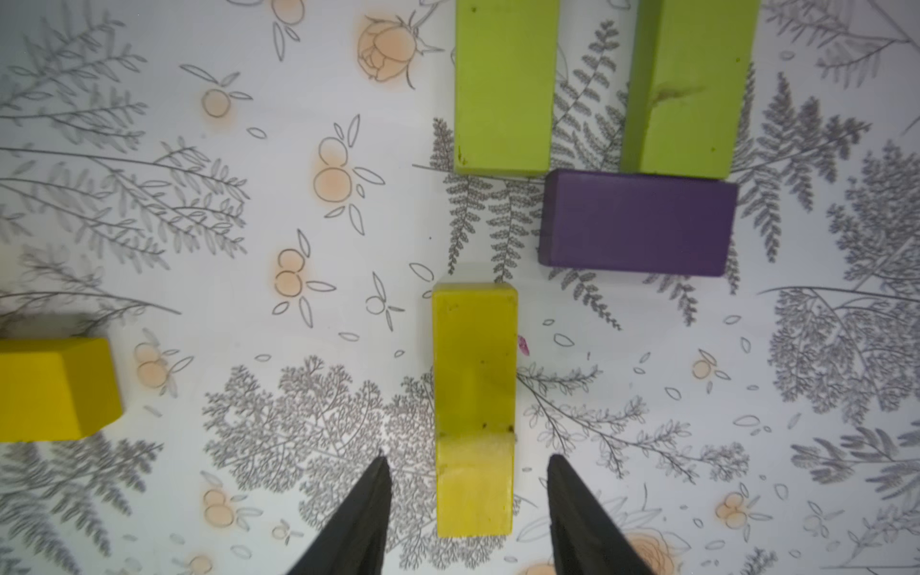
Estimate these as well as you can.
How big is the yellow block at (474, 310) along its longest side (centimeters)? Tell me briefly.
Around 9.0 cm long.

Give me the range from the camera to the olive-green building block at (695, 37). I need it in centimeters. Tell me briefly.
It's about 9.5 cm away.

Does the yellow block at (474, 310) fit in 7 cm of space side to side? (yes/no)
Yes

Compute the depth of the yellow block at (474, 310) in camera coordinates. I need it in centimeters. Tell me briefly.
Close to 10.6 cm.

